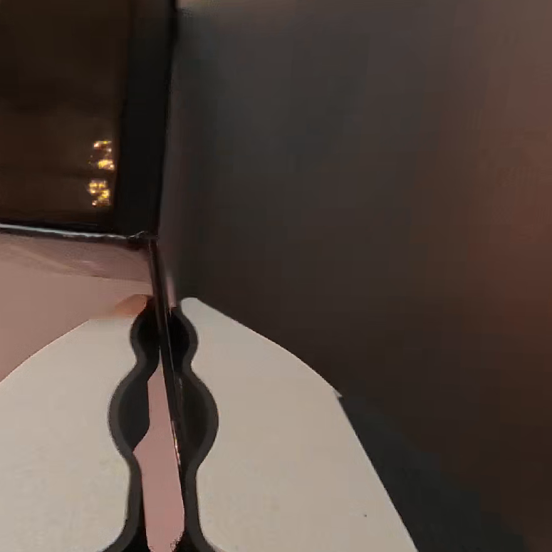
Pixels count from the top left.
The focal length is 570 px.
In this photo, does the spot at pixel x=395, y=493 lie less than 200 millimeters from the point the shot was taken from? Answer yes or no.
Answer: yes
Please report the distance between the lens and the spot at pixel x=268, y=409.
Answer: Roughly 91 millimeters.
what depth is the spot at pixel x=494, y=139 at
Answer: It's 178 millimeters away.
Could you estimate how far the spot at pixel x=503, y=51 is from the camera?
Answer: 178 millimeters from the camera.
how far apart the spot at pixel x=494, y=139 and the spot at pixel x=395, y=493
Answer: roughly 125 millimeters
